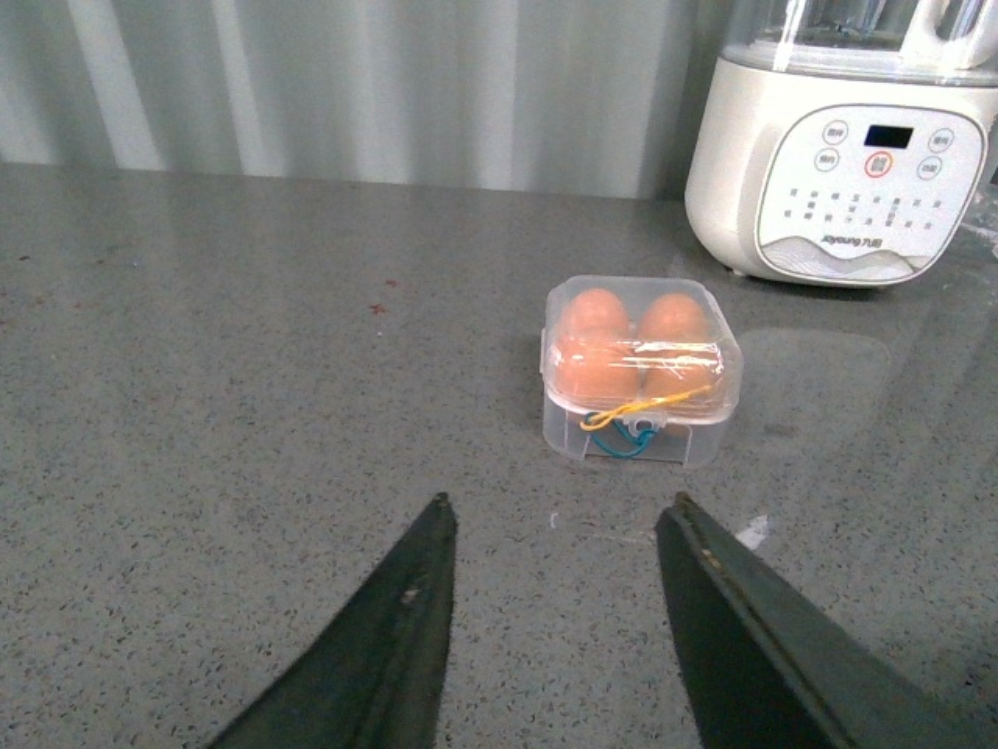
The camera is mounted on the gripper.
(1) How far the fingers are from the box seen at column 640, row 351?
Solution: 21.5 cm.
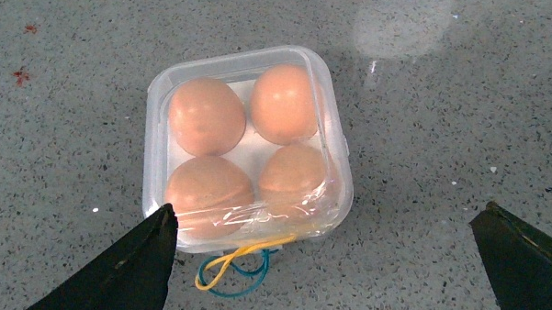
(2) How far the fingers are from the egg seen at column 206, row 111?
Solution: 10.6 cm.
